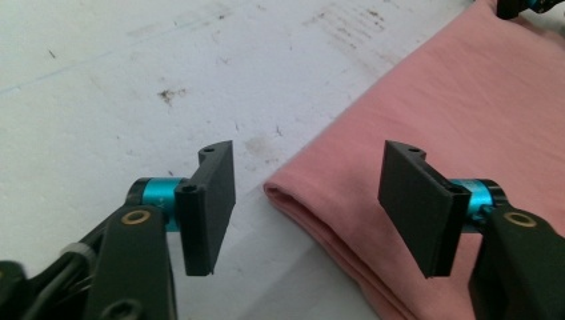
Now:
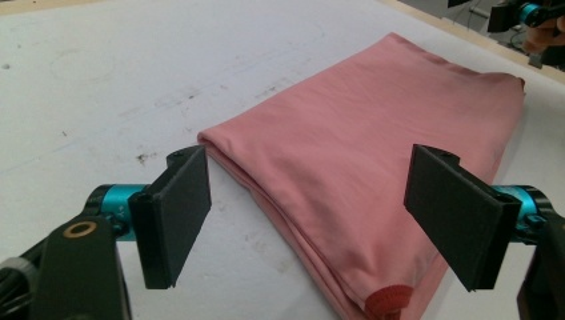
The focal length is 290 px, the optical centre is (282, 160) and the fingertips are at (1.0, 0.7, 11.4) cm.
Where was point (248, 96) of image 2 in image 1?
[293, 22]
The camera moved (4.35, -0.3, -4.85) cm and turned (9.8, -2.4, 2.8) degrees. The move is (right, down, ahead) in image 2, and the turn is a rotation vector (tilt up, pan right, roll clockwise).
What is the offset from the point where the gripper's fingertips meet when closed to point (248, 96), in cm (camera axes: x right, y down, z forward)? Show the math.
In image 1: (293, 22)
Lens distortion: small
With the camera's turn undone = (293, 22) rotated by (-9.8, 2.4, -2.8) degrees = (299, 78)
Disparity in x = 299 - 248 = 51 px
Pixels from centre = 299 - 282 = 17 px
Depth = (focal length · move right - pixels from centre · move ahead) / disparity = (290 · 4.35 - 17 · (-4.85)) / 51 = (1261.5 - (-82.45)) / 51 = 1343.95 / 51 = 26.4 cm
Right of the camera = (x - centre x) · depth / focal length = (248 - 282) · 26.4 / 290 = -3.1 cm
Down from the camera = (y - centre y) · depth / focal length = (96 - 160) · 26.4 / 290 = -5.8 cm
Offset = (right, down, depth) - fingertips = (-3.1, -5.8, 26.4) - (1.0, 0.7, 11.4) = (-4.1, -6.5, 15.0) cm
Between the fingers? no
